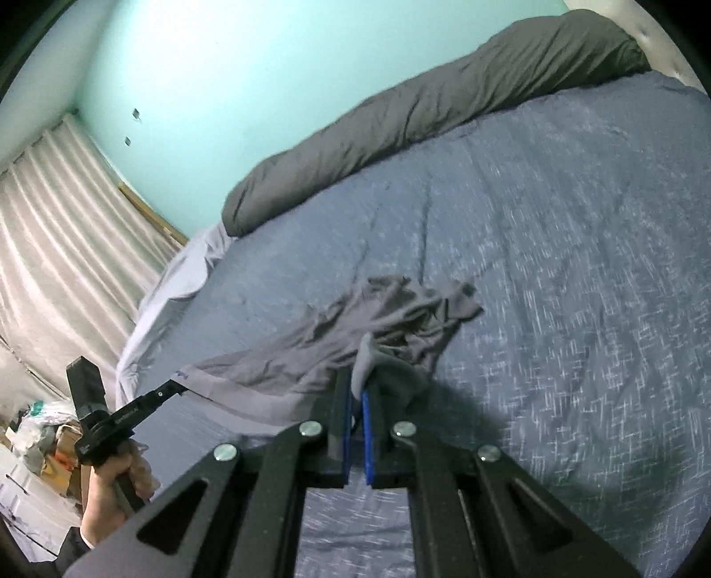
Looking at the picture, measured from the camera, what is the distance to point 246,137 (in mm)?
1069

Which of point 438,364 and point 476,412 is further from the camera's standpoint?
point 438,364

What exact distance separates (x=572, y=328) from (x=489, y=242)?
14.5 cm

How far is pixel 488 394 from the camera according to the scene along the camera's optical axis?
18.3 centimetres

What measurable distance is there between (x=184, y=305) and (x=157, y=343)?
20.7cm

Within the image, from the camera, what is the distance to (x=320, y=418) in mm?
87

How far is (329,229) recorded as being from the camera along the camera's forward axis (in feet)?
1.952

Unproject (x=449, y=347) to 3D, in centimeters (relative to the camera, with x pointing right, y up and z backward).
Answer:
(8.4, -3.8, -23.3)

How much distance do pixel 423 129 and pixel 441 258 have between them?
0.530 m

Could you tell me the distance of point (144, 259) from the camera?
4.803ft

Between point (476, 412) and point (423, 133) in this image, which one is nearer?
point (476, 412)

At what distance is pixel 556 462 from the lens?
0.117 metres

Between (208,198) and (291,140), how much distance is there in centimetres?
71.6

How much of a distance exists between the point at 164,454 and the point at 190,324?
511mm

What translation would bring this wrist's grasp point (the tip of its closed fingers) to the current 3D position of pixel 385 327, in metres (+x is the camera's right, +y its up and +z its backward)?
(0.027, 0.015, -0.129)

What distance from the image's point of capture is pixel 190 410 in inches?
17.58

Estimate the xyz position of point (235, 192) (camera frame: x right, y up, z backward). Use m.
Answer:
(-0.538, 0.504, -1.061)

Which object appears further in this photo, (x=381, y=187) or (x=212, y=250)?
(x=212, y=250)

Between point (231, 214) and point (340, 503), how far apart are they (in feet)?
3.931

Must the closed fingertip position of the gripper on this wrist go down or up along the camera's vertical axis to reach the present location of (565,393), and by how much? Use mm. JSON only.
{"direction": "down", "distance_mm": 26}

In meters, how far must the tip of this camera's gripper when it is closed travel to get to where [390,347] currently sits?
0.121

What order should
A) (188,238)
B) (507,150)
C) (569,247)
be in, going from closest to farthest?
1. (569,247)
2. (507,150)
3. (188,238)

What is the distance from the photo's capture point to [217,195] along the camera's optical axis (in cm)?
138.1

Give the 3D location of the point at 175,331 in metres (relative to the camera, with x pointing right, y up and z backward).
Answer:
(-0.714, -0.105, -0.911)

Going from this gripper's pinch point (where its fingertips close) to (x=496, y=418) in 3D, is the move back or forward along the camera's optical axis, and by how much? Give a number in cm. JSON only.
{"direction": "forward", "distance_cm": 3.8}

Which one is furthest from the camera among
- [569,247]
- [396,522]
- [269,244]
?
[269,244]

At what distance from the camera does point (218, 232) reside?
4.182 ft
